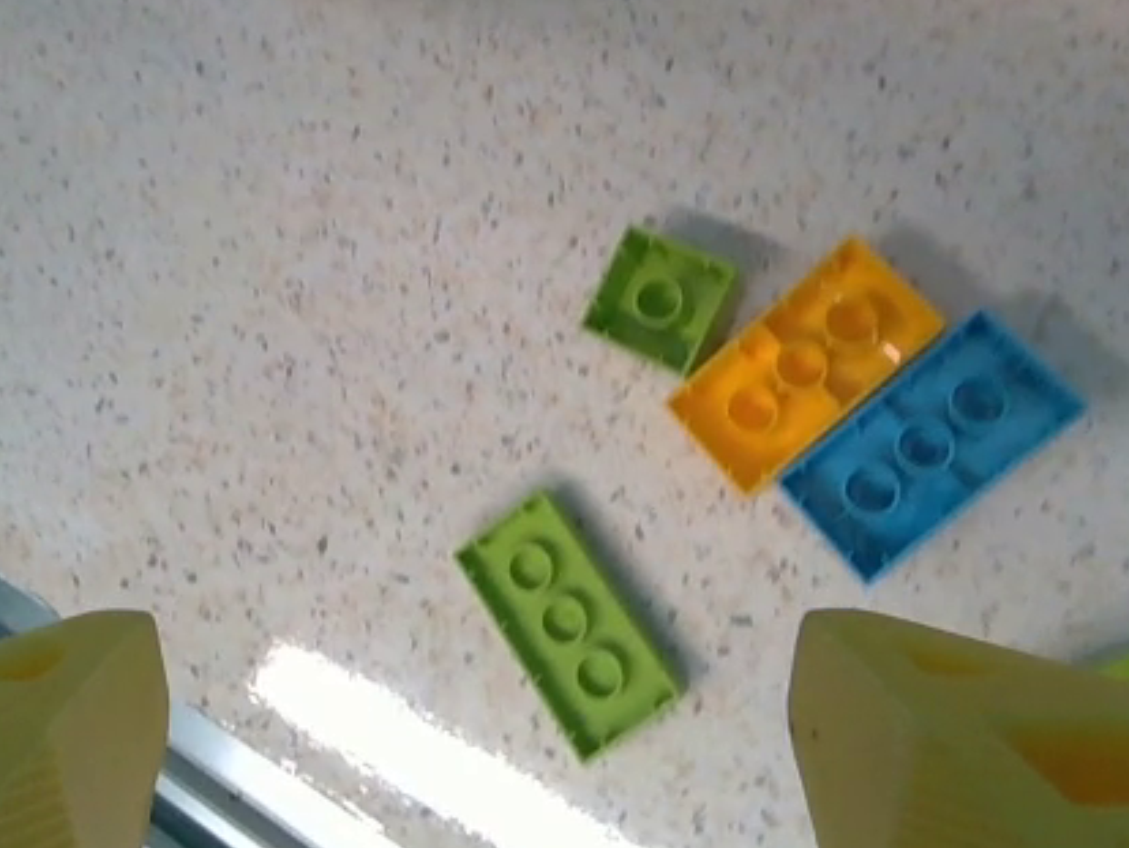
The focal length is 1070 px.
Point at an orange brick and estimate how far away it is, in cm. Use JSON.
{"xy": [808, 364], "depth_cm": 26.2}
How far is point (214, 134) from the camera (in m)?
0.38
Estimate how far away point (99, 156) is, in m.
0.39
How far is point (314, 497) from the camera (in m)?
0.33
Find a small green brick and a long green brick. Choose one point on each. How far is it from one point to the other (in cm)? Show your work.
Small green brick: pixel (661, 298), depth ≈ 28.2 cm
Long green brick: pixel (571, 620), depth ≈ 28.2 cm
Offset across the image ≈ 8.8 cm
Depth offset = 28.2 - 28.2 = 0.0 cm
Straight-line distance = √(offset across the image² + depth offset²) = √(8.8² + 0.0²) = 8.8 cm
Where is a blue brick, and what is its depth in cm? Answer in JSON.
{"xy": [925, 440], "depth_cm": 24.8}
